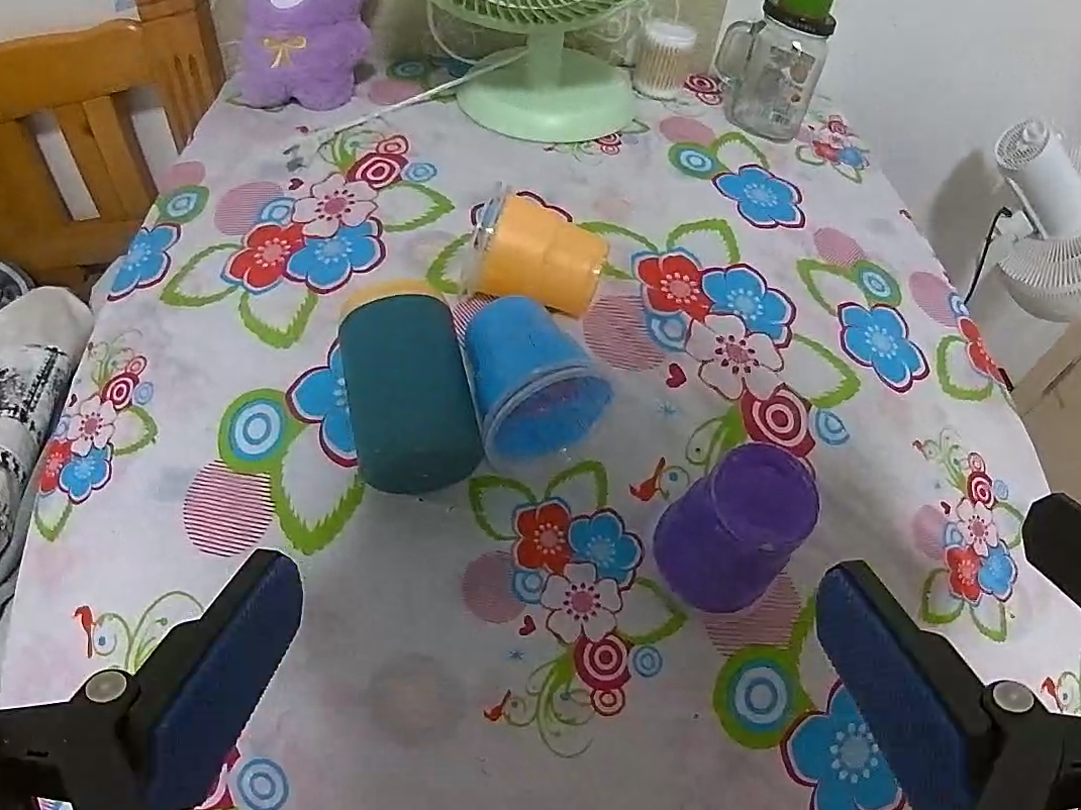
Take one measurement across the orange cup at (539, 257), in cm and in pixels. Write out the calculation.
Actual size ≈ 8.2 cm
Edge pixels: (473, 236), (600, 277)
Apparent size = √((600 − 473)² + (277 − 236)²) = 133 px
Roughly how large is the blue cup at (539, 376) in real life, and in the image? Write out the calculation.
Actual size ≈ 9.0 cm
Edge pixels: (524, 297), (555, 454)
Apparent size = √((555 − 524)² + (454 − 297)²) = 160 px
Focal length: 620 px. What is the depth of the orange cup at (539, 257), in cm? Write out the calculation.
Depth = focal length × actual size ÷ apparent size = 620 × 8.2 ÷ 133 = 38.2 cm
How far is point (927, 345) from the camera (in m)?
0.435
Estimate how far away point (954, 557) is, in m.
0.329
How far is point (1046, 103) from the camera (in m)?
0.666
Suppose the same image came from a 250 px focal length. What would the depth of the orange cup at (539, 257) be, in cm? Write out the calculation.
Depth = focal length × actual size ÷ apparent size = 250 × 8.2 ÷ 133 = 15.4 cm
